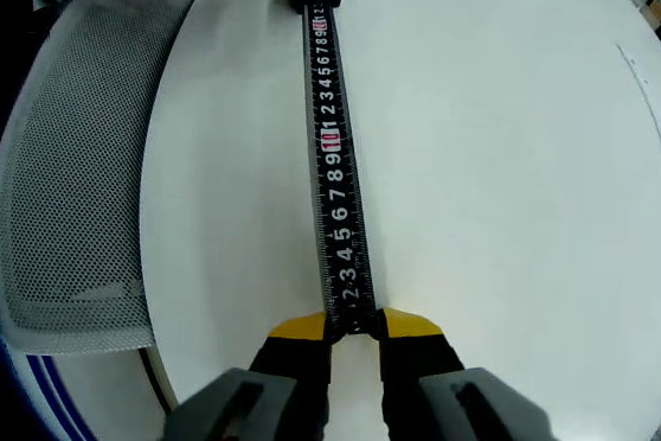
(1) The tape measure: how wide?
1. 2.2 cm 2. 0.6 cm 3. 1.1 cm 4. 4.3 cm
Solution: 1.
